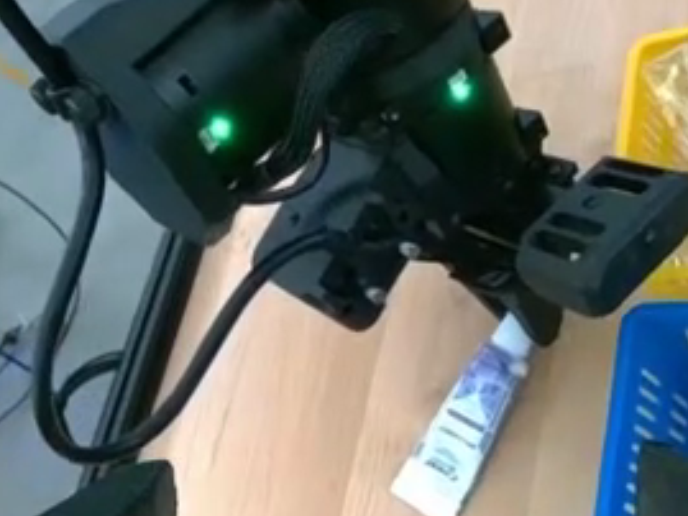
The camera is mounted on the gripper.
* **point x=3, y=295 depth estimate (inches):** 96.9
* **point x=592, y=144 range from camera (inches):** 16.3
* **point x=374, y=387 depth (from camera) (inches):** 16.5
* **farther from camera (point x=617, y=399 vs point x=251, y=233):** point x=251, y=233
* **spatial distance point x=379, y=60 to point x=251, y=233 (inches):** 10.9
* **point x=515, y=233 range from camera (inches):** 11.7
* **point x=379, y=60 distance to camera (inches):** 10.6
